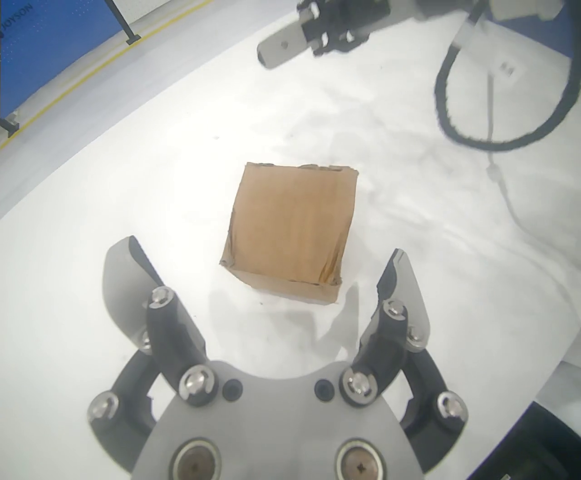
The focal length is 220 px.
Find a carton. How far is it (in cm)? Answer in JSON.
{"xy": [291, 226], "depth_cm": 13.2}
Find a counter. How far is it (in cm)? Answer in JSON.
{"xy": [114, 190], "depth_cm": 29.8}
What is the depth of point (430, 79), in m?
0.28
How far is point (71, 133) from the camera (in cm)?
165.3
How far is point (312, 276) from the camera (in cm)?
12.2
